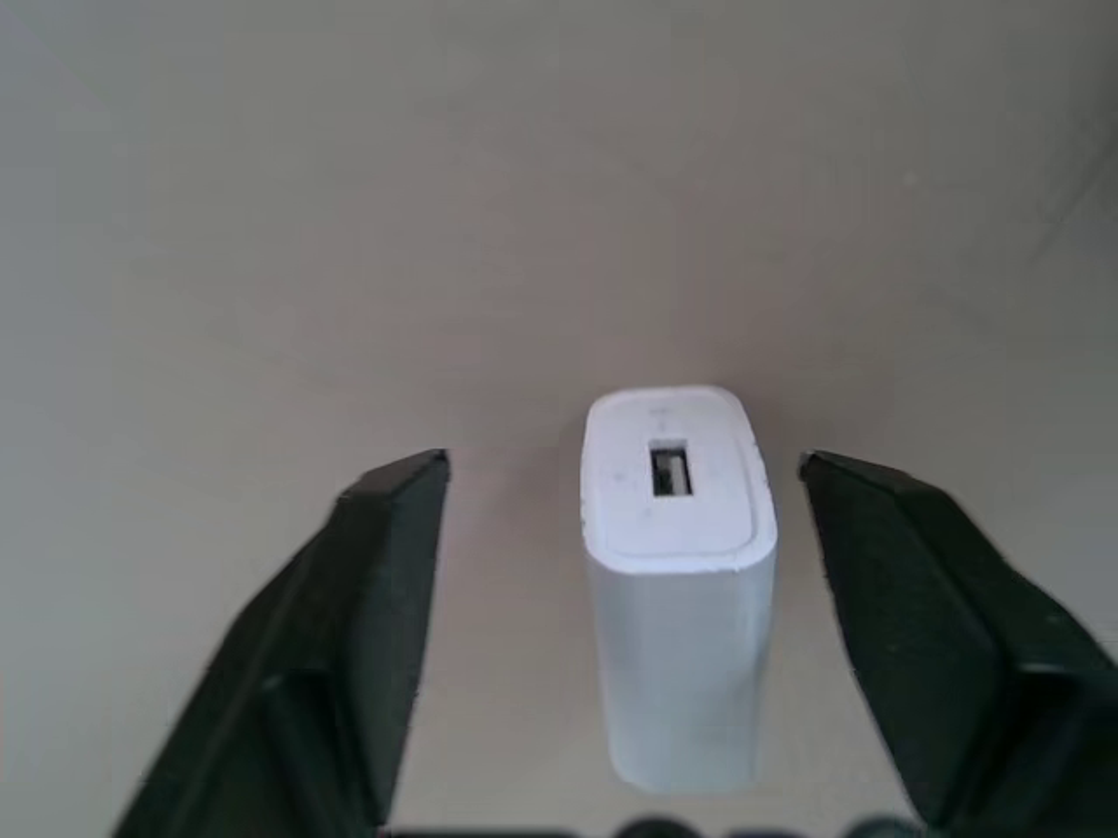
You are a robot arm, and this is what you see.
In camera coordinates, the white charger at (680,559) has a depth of 8.2 cm.
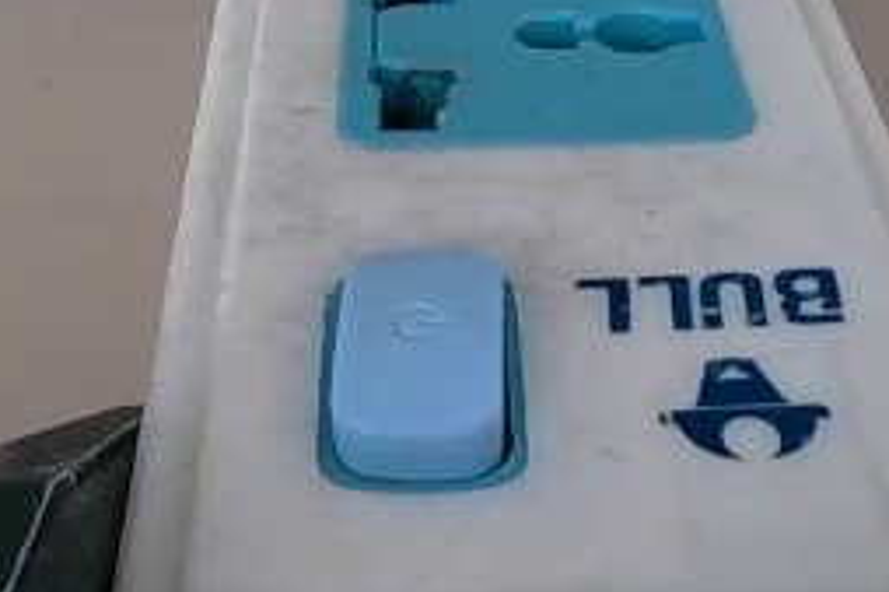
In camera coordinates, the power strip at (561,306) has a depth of 9.2 cm.
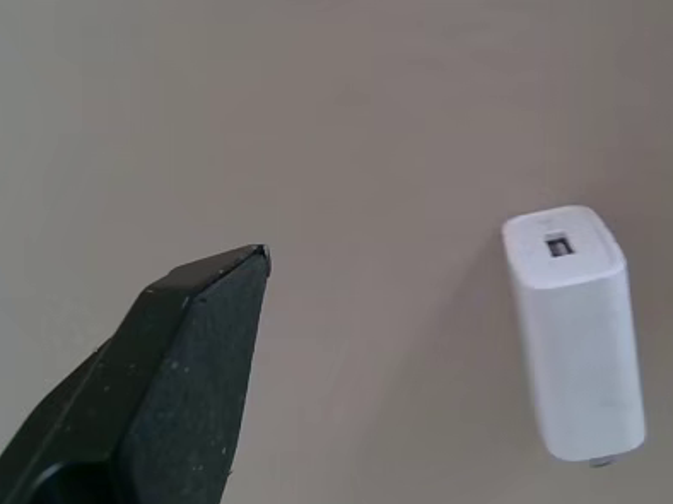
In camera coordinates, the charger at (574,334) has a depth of 14.1 cm.
